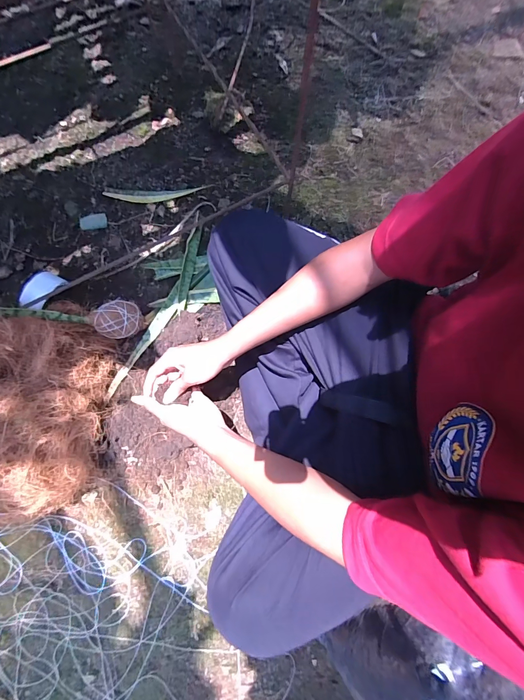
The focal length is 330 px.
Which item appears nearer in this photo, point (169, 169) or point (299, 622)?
point (299, 622)

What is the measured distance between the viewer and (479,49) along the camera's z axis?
89.8 centimetres

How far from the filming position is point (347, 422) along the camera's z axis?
1.409 feet

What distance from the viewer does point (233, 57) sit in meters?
0.86

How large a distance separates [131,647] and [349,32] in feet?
4.73

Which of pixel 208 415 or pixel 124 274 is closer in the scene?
pixel 208 415

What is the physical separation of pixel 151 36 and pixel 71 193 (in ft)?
1.66

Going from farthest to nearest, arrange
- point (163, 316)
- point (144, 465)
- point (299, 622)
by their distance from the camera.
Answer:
point (163, 316), point (144, 465), point (299, 622)

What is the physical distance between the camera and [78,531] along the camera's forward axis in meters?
0.56

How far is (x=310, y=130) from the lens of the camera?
0.81 metres

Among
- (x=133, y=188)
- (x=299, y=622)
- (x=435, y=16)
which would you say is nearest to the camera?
(x=299, y=622)

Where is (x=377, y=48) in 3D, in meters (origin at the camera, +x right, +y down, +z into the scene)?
(0.306, -0.799, 0.875)

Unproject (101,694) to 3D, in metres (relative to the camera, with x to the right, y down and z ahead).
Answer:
(-0.250, 0.533, 0.511)

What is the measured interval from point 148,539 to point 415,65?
1270 mm

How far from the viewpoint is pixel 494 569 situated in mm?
199

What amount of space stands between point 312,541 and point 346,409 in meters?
0.16

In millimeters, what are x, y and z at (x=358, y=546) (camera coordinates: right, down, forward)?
(87, 179, 300)

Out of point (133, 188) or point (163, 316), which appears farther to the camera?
point (133, 188)

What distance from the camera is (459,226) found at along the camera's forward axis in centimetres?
29.2

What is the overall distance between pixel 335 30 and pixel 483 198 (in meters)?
0.96

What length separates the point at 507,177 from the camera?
240 mm

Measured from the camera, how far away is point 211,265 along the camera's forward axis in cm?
53.3

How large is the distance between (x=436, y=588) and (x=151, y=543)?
481 mm
